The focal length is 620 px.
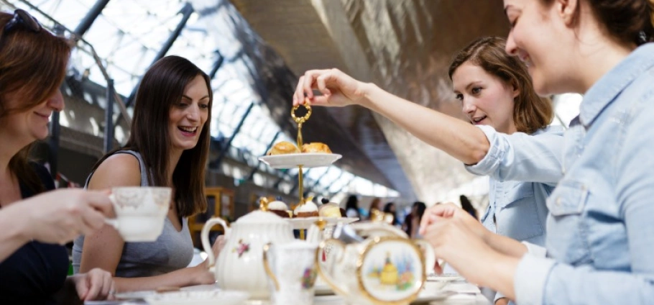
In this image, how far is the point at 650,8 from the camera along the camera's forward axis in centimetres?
125

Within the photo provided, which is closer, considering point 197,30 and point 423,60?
point 423,60

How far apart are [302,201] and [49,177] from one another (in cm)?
92

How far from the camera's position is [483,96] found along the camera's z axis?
2.35 m

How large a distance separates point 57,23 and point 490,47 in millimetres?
4047

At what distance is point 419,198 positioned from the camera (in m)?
21.3

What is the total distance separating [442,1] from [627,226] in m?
5.66

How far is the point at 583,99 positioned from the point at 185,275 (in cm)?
123

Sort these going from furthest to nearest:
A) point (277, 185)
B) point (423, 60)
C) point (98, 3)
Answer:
point (277, 185), point (98, 3), point (423, 60)

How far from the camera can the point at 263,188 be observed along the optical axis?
19266 mm

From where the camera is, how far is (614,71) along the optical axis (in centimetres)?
116

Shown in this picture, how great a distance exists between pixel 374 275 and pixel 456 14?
6.13 m

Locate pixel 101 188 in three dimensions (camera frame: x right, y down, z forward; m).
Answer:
(-0.81, 0.13, 2.23)

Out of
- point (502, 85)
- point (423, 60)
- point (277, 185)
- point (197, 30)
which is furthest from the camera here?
point (277, 185)

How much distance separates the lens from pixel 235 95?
16.6 meters

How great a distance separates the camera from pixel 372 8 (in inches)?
247

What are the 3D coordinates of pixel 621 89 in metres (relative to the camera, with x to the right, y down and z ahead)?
(0.55, -0.12, 1.15)

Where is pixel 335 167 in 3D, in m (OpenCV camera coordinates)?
(0.33, 0.55, 23.08)

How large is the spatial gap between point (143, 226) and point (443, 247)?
0.57 meters

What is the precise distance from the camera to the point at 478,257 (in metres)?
1.16

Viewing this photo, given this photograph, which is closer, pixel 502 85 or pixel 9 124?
pixel 9 124

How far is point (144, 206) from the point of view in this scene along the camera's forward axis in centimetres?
109

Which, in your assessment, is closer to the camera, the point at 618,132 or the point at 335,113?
the point at 618,132
